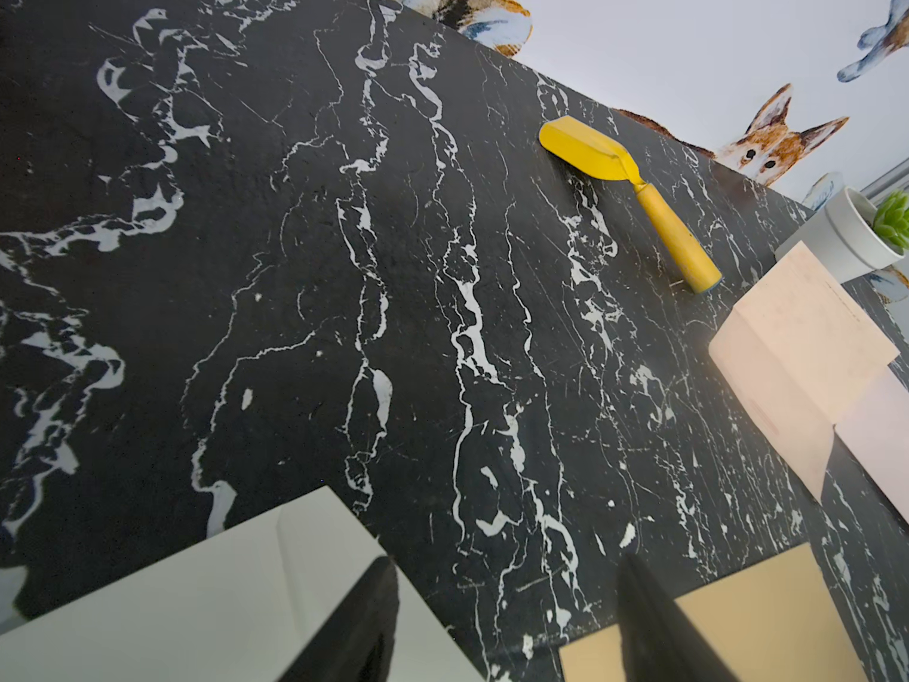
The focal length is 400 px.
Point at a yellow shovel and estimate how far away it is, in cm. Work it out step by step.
Pixel: (567, 138)
Edge pixels: (555, 120), (721, 278)
Size in the image = sqrt((721 - 555)^2 + (278 - 120)^2) = 229 px
Real size: about 19.4 cm
Distance = focal length * real size / size in the image = 400 * 19.4 / 229 = 33.9 cm
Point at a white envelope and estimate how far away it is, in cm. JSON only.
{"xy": [189, 635], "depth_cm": 12.0}
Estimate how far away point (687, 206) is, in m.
0.43
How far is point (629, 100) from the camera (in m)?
0.48
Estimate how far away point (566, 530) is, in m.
0.20
